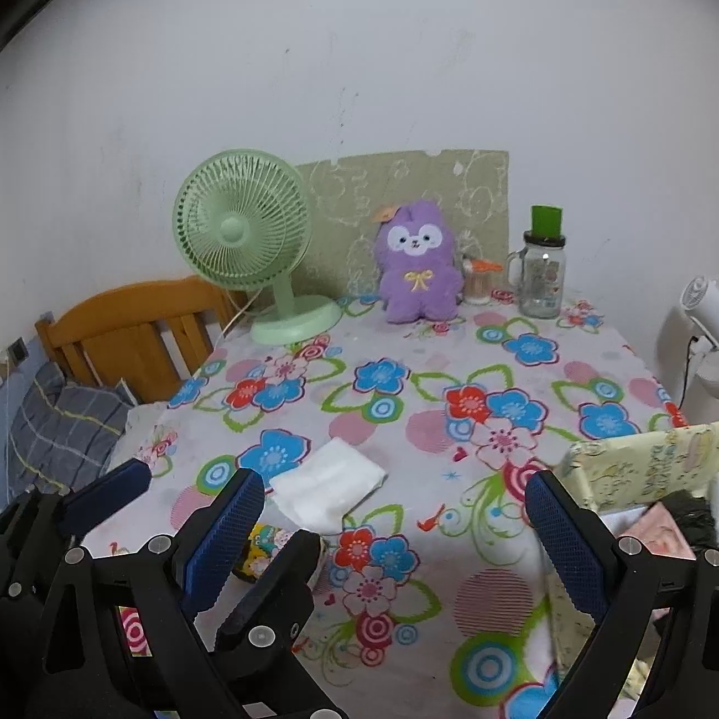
> If the robot picked up the purple plush toy and carried it to the floral cloth at column 431, row 618, would that object end up farther from the camera or closer to it than where it started?
Closer
> Given the yellow cartoon-print fabric bin at column 610, row 475, is the purple plush toy left or right of it in the image?
Left
> The floral cloth at column 431, row 618 is the destination. Which way should the yellow cartoon-print fabric bin at column 610, row 475 be pushed: left or right?
Left
> Is the purple plush toy less wide than 61 mm?
No
> To bring the yellow cartoon-print fabric bin at column 610, row 475 over to the floral cloth at column 431, row 618, does the robot need to move it down or up in the image?
Down
> How does the yellow cartoon-print fabric bin at column 610, row 475 compare with the purple plush toy in distance from the camera? Answer farther or closer.
Closer
